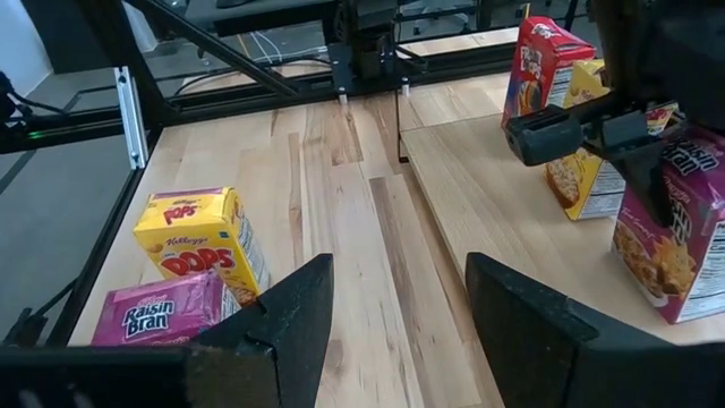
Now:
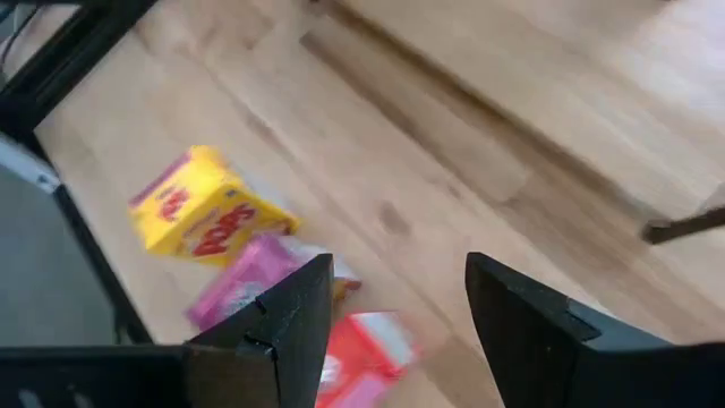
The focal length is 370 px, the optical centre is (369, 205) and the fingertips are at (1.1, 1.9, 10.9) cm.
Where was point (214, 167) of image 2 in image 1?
[229, 208]
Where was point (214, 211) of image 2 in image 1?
[202, 239]
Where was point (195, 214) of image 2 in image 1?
[186, 230]
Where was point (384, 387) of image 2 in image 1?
out of view
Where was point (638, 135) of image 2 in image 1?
out of view
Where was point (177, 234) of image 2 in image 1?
[164, 235]
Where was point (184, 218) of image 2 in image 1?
[177, 226]
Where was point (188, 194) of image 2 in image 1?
[195, 212]
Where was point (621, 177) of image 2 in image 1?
out of view
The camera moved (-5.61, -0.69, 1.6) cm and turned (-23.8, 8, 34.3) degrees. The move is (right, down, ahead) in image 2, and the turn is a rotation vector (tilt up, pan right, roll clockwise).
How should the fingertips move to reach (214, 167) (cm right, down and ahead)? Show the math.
Same point in image 1: (229, 208)
Lens distortion: small
With the camera's turn undone = (229, 208) rotated by (23.8, -8, -34.3) degrees = (144, 158)
Shift in x = 144 - 214 = -70 px
Pixels from centre = 144 - 369 = -225 px
Depth = (focal length · move right - pixels from centre · move ahead) / shift = (370 · (-5.61) - (-225) · 1.6) / (-70) = (-2075.7 - (-360)) / (-70) = -1715.7 / (-70) = 24.5 cm
Right of the camera = (x - centre x) · depth / focal length = (214 - 369) · 24.5 / 370 = -10.3 cm
Down from the camera = (y - centre y) · depth / focal length = (167 - 205) · 24.5 / 370 = -2.5 cm
Offset = (right, down, depth) - fingertips = (-10.3, -2.5, 24.5) - (1.1, 1.9, 10.9) = (-11.4, -4.4, 13.6) cm
Between the fingers? no
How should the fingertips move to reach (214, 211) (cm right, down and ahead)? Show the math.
Same point in image 1: (202, 239)
Lens distortion: small
With the camera's turn undone = (202, 239) rotated by (23.8, -8, -34.3) degrees = (146, 201)
Shift in x = 146 - 214 = -68 px
Pixels from centre = 146 - 369 = -223 px
Depth = (focal length · move right - pixels from centre · move ahead) / shift = (370 · (-5.61) - (-223) · 1.6) / (-68) = (-2075.7 - (-356.8)) / (-68) = -1718.9 / (-68) = 25.3 cm
Right of the camera = (x - centre x) · depth / focal length = (214 - 369) · 25.3 / 370 = -10.6 cm
Down from the camera = (y - centre y) · depth / focal length = (211 - 205) · 25.3 / 370 = 0.4 cm
Offset = (right, down, depth) - fingertips = (-10.6, 0.4, 25.3) - (1.1, 1.9, 10.9) = (-11.7, -1.5, 14.4) cm
Between the fingers? no
